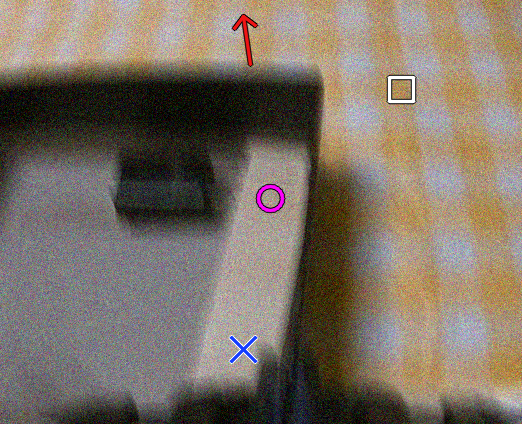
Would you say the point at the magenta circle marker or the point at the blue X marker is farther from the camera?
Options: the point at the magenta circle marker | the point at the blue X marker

the point at the magenta circle marker

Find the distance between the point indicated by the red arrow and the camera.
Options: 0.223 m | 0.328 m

0.328 m

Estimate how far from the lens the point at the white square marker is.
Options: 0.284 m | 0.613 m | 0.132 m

0.284 m

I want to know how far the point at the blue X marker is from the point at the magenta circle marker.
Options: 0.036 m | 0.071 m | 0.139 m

0.071 m

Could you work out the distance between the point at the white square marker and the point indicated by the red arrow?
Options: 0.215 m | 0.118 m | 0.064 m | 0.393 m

0.118 m

